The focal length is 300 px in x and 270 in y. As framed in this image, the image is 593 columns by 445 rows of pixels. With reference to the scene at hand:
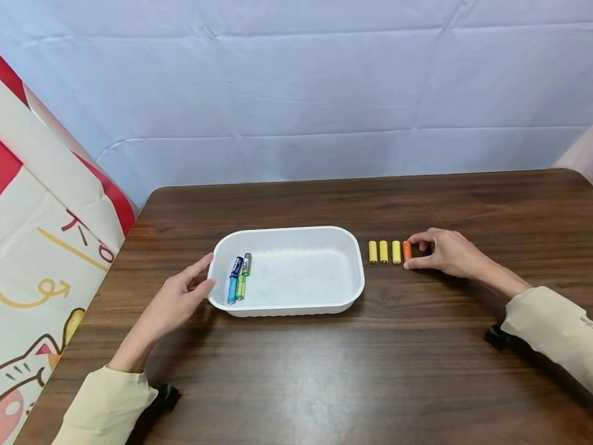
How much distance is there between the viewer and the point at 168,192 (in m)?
0.755

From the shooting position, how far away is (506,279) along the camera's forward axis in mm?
396

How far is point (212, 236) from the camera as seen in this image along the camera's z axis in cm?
63.7

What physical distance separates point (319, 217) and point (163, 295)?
0.341m

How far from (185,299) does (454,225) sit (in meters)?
0.511

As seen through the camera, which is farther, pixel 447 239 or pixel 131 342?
pixel 447 239

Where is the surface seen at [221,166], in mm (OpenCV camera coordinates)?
(-176, -148, 706)

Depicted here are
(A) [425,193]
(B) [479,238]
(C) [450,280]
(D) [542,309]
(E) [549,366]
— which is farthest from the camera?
(A) [425,193]

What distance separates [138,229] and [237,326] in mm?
365

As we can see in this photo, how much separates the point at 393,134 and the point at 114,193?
0.587 meters

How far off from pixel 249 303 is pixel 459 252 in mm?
350

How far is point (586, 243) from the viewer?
0.527 meters

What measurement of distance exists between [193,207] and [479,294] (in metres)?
0.620

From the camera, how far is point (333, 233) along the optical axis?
56.8cm

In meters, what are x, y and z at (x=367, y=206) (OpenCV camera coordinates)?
(0.154, -0.039, 0.639)

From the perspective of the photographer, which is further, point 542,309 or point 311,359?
point 311,359

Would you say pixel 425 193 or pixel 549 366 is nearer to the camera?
pixel 549 366

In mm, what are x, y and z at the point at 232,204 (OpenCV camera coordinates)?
(-151, -48, 698)

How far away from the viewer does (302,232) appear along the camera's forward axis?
1.881 ft

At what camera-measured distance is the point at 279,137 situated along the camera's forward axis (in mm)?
617

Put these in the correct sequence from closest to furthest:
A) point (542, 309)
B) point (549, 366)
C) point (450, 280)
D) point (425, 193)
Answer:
point (542, 309) → point (549, 366) → point (450, 280) → point (425, 193)

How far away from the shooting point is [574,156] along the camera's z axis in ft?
2.054

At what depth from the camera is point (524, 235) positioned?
549 mm
